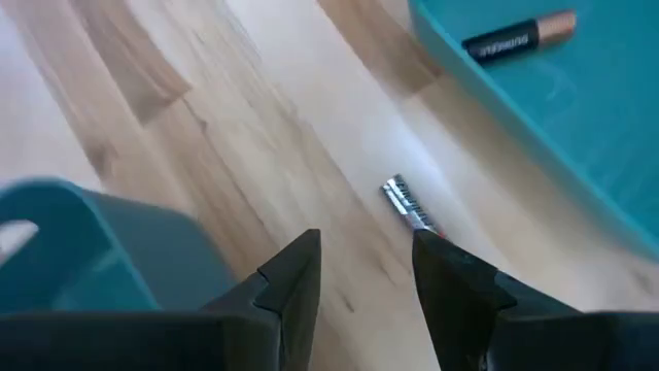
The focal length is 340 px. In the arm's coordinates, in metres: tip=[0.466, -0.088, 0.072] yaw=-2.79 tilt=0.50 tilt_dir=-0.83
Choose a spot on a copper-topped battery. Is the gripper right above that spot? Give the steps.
Copper-topped battery: at (543, 31)
Spot straight below the gripper: (380, 235)
Offset right in the picture ≈ 0.078 m
Offset up in the picture ≈ 0.094 m
Picture right, in the arm's axes = (cos(yaw), sin(yaw)) = (cos(-2.79), sin(-2.79)) = (-0.939, -0.344)
Picture up, in the arm's axes = (-sin(yaw), cos(yaw)) = (0.344, -0.939)
Move = offset right × picture right + offset up × picture up = 0.078 × (-0.939, -0.344) + 0.094 × (0.344, -0.939) = (-0.041, -0.115) m
New position = tip + move = (0.466, -0.088) + (-0.041, -0.115) = (0.425, -0.203) m
Distance to move = √((-0.041)² + (-0.115)²) = 0.122 m
Lined up (within 0.02 m)? 0.122 ≥ 0.02, so no
